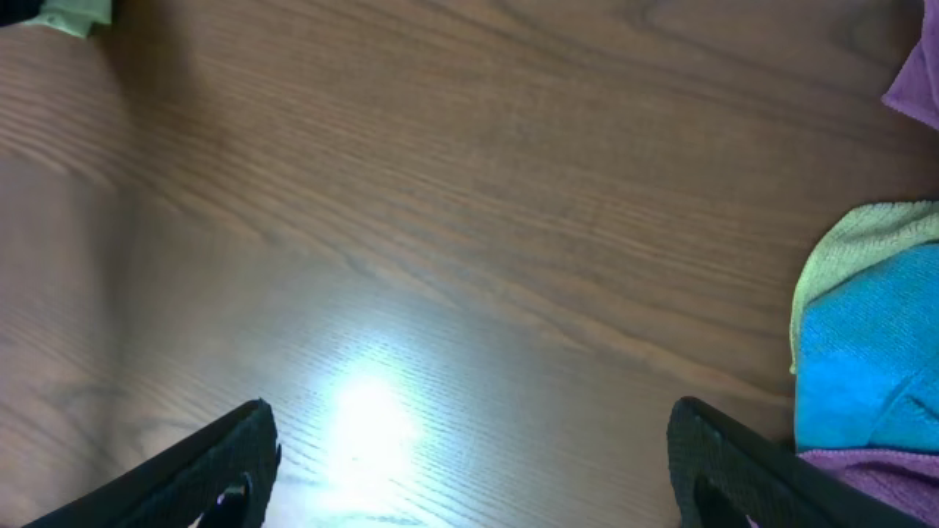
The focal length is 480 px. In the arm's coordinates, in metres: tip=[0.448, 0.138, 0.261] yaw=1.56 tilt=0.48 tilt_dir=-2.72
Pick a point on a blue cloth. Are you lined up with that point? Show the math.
Blue cloth: at (869, 346)
Spot straight below the gripper: (542, 310)
Offset right in the picture ≈ 0.188 m
Offset up in the picture ≈ -0.011 m
Picture right, in the arm's axes = (cos(yaw), sin(yaw)) = (cos(1.56), sin(1.56)) = (0.011, 1.000)
Picture up, in the arm's axes = (-sin(yaw), cos(yaw)) = (-1.000, 0.011)
Move = offset right × picture right + offset up × picture up = 0.188 × (0.011, 1.000) + (-0.011) × (-1.000, 0.011) = (0.013, 0.188) m
New position = tip + move = (0.448, 0.138) + (0.013, 0.188) = (0.461, 0.326) m
Distance to move = √(0.013² + 0.188²) = 0.188 m
Lined up (within 0.02 m)? 0.188 ≥ 0.02, so no
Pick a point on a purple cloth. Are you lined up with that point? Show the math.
Purple cloth: at (895, 475)
Spot straight below the gripper: (542, 310)
Offset right in the picture ≈ 0.208 m
Offset up in the picture ≈ -0.088 m
Picture right, in the arm's axes = (cos(yaw), sin(yaw)) = (cos(1.56), sin(1.56)) = (0.011, 1.000)
Picture up, in the arm's axes = (-sin(yaw), cos(yaw)) = (-1.000, 0.011)
Move = offset right × picture right + offset up × picture up = 0.208 × (0.011, 1.000) + (-0.088) × (-1.000, 0.011) = (0.090, 0.207) m
New position = tip + move = (0.448, 0.138) + (0.090, 0.207) = (0.538, 0.345) m
Distance to move = √(0.090² + 0.207²) = 0.226 m
Lined up (within 0.02 m)? 0.226 ≥ 0.02, so no
